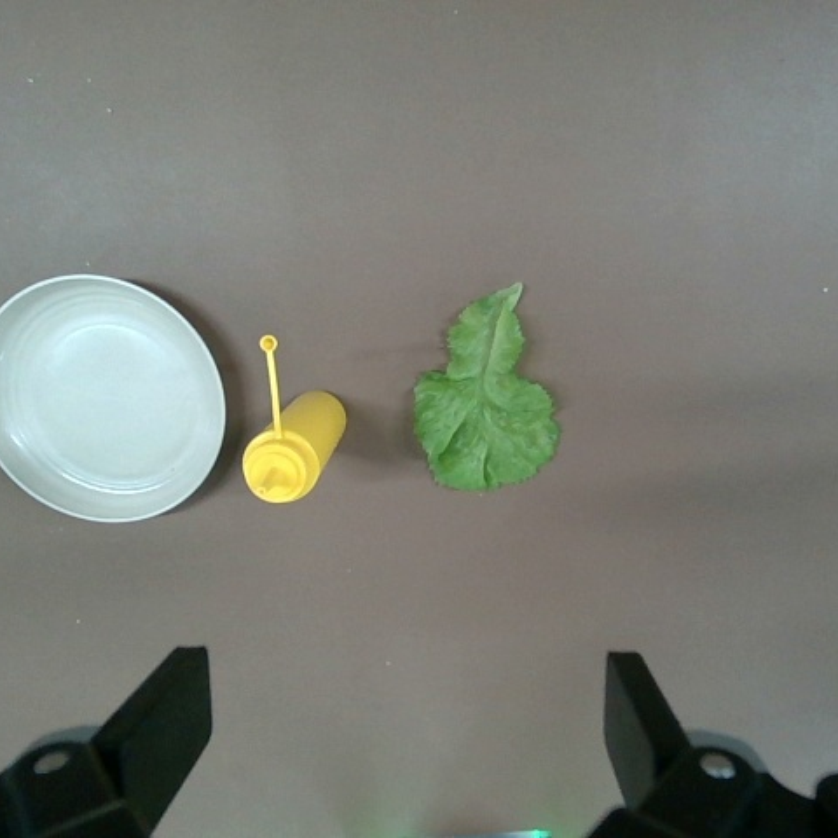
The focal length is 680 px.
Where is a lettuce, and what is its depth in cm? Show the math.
Position in the image: (487, 407)
Edges: (457, 318), (502, 485)
Apparent span = √((502 - 457)² + (485 - 318)²) = 173 px
Real span ≈ 14.2 cm
Depth = focal length × real span / apparent span = 680 × 14.2 / 173 = 55.8 cm
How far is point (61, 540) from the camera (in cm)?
58.1
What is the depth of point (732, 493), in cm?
57.3
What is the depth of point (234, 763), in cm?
63.3
